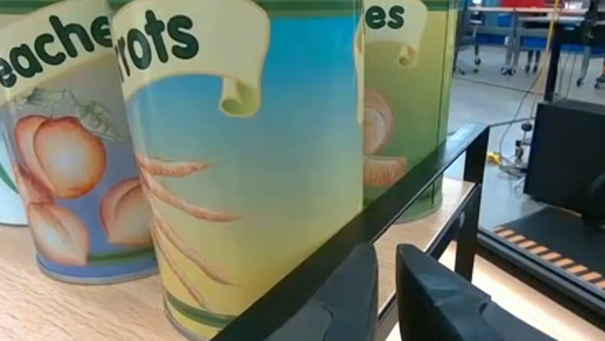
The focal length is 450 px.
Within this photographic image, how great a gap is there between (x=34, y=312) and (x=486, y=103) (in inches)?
205.36

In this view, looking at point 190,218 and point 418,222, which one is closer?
point 190,218

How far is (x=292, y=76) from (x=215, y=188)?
3.6cm

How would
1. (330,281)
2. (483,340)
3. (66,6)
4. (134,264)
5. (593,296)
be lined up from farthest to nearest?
(593,296)
(134,264)
(66,6)
(330,281)
(483,340)

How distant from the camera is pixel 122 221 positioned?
0.165 meters

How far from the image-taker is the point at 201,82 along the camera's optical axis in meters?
0.115

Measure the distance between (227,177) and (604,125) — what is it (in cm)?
255.2

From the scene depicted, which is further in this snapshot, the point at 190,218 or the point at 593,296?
the point at 593,296

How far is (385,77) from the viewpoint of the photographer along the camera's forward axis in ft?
0.589

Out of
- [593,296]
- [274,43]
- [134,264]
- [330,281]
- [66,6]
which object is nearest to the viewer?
[330,281]

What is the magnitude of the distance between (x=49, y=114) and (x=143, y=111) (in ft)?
0.146

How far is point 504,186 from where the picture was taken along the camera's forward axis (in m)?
2.790

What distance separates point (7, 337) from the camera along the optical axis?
0.144 m

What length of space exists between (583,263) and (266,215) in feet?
7.456

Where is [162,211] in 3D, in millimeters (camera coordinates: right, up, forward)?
(-40, -12, 134)

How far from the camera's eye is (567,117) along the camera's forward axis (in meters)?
2.295

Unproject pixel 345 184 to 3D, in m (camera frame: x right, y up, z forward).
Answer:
(0.014, -0.004, 0.138)

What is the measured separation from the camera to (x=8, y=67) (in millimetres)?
147

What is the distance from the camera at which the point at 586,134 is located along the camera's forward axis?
221.8 cm

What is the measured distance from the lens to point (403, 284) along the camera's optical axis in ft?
0.308

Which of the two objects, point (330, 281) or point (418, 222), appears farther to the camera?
point (418, 222)

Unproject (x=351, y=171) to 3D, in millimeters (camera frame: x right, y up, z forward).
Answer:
(16, 0, 139)

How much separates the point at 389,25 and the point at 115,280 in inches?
5.56
